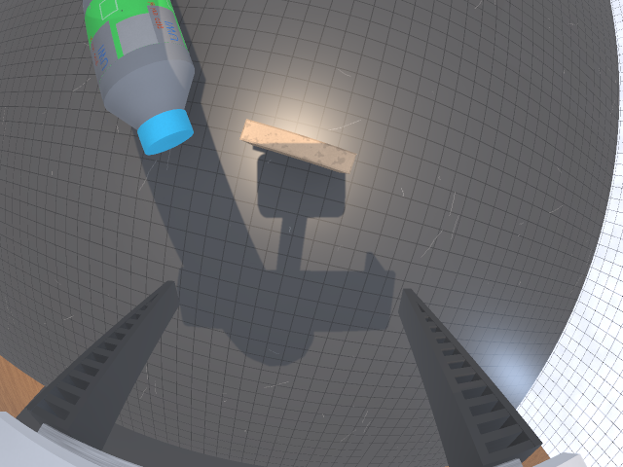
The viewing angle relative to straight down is 14 deg.
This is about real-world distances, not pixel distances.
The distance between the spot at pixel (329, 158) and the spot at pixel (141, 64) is 105 mm.
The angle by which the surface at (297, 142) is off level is 0 deg.
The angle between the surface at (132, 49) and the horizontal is 17 deg.
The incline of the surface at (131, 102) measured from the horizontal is 35 deg.
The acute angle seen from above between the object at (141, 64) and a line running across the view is 68 deg.
